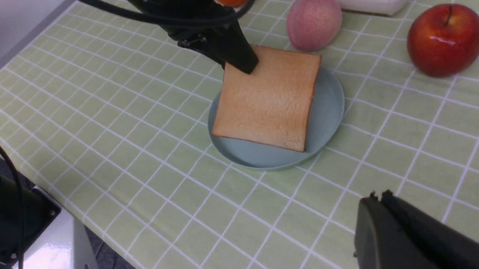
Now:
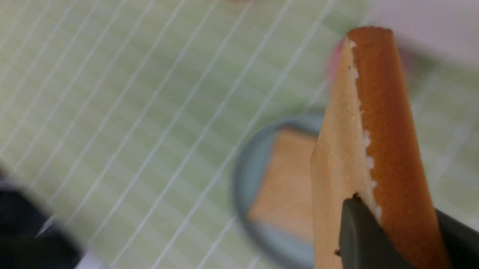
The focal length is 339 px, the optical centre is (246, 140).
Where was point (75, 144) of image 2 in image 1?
[91, 113]
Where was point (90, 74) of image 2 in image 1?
[112, 68]
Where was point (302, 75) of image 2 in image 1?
[281, 42]
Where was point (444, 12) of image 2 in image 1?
out of view
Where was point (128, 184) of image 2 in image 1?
[135, 132]
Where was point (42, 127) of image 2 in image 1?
[63, 107]
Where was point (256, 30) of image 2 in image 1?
[246, 25]
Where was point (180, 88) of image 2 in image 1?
[186, 64]
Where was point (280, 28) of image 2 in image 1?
[263, 21]
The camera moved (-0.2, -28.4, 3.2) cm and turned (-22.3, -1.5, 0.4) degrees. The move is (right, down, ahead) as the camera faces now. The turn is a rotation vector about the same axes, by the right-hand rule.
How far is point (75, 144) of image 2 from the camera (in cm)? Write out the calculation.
Match in image 1: (91, 113)
Lens distortion: small
With the camera's turn undone = (91, 113) rotated by (22.3, 1.5, -0.4) degrees = (84, -29)
Parallax in y = -29 - 144 = -173 px
Pixels from centre = -29 - 140 = -169 px
Depth = (focal length * move down - pixels from centre * move ahead) / parallax = (339 * (-28.4) - (-169) * 3.2) / (-173) = (-9627.6 - (-540.8)) / (-173) = -9086.8 / (-173) = 52.5 cm
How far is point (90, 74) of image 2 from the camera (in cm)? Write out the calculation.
Match in image 1: (112, 68)
Lens distortion: small
With the camera's turn undone = (112, 68) rotated by (22.3, 1.5, -0.4) degrees = (98, -88)
Parallax in y = -88 - 74 = -162 px
Pixels from centre = -88 - 140 = -228 px
Depth = (focal length * move down - pixels from centre * move ahead) / parallax = (339 * (-28.4) - (-228) * 3.2) / (-162) = (-9627.6 - (-729.6)) / (-162) = -8898 / (-162) = 54.9 cm
